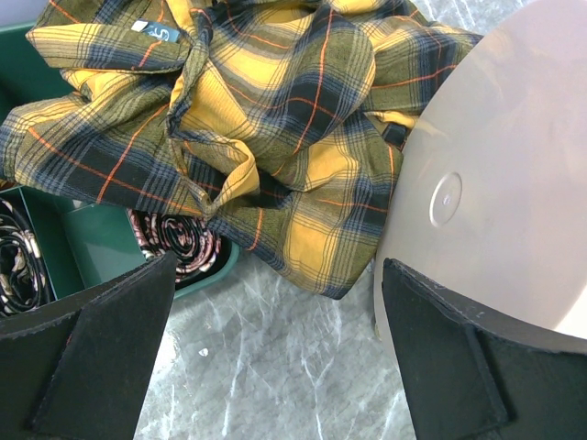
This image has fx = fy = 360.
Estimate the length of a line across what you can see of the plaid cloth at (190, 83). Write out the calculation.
Physical size ≈ 29.8 cm
Endpoints: (35, 27), (401, 161)
Size in pixels = √((401 − 35)² + (161 − 27)²) = 390 px
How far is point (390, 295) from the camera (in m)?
0.14
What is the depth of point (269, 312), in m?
0.32
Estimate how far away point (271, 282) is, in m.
0.33
